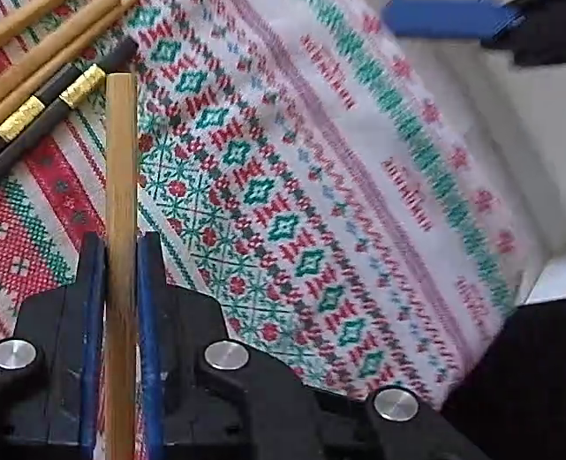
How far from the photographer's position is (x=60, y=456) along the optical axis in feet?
0.213

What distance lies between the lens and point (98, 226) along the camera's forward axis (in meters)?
0.164

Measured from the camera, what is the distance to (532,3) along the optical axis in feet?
0.656

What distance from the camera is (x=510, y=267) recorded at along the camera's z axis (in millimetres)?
258

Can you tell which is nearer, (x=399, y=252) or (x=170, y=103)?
(x=170, y=103)

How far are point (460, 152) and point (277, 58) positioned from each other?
0.341 ft

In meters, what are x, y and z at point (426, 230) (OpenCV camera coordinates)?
(0.063, 0.002, 0.233)

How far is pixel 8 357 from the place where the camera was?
0.239 feet

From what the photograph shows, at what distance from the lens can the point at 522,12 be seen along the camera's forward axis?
202 mm

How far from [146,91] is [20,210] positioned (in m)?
0.062

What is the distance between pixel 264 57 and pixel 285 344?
110mm

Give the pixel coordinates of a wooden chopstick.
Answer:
(121, 159)

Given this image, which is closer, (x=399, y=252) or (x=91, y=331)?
(x=91, y=331)

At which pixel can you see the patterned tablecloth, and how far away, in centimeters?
(258, 159), 19.9 centimeters

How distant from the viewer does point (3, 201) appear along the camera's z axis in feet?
0.493

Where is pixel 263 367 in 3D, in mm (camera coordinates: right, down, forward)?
(-2, 22, 84)

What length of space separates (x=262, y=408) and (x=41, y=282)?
4.07 inches

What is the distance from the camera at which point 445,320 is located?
0.229 meters

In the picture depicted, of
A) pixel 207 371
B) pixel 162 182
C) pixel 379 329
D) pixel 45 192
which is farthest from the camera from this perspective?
pixel 379 329
